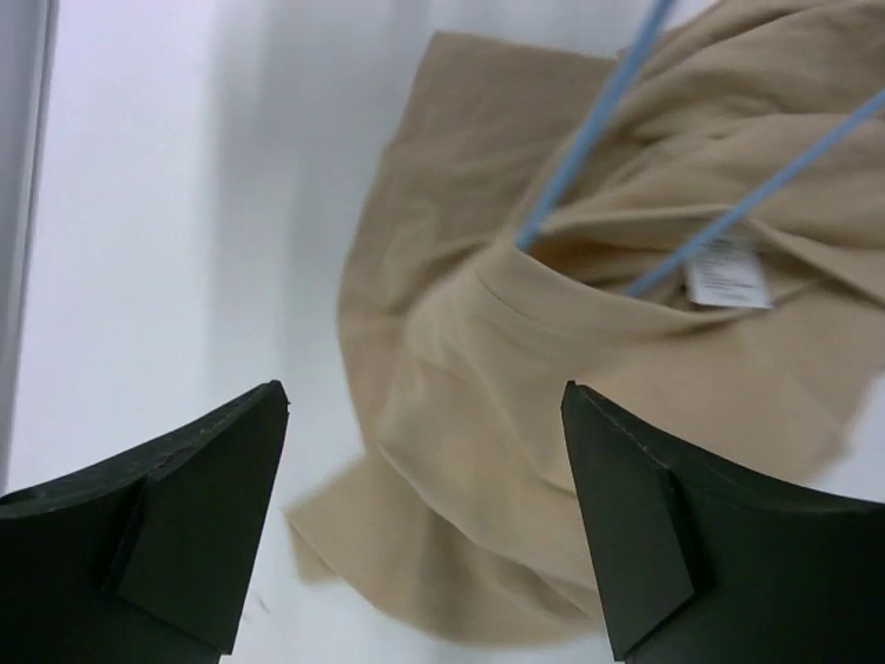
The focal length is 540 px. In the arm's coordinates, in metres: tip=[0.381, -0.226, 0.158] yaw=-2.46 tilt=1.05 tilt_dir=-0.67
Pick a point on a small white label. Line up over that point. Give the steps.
Small white label: pixel (723, 275)
Going straight down, the gripper lands at: (534, 401)
Error right in the image ≈ 0.089 m
Error up in the image ≈ 0.050 m
Image right, in the arm's axes = (cos(yaw), sin(yaw)) = (cos(-2.46), sin(-2.46)) = (-0.777, -0.630)
Image up, in the arm's axes = (-sin(yaw), cos(yaw)) = (0.630, -0.777)
Move = error right · image right + error up · image up = 0.089 · (-0.777, -0.630) + 0.050 · (0.630, -0.777) = (-0.038, -0.095) m
New position = tip + move = (0.381, -0.226) + (-0.038, -0.095) = (0.343, -0.321) m
Distance to move = √((-0.038)² + (-0.095)²) = 0.102 m
Lined up before moving (within 0.02 m)? 0.102 ≥ 0.02, so no
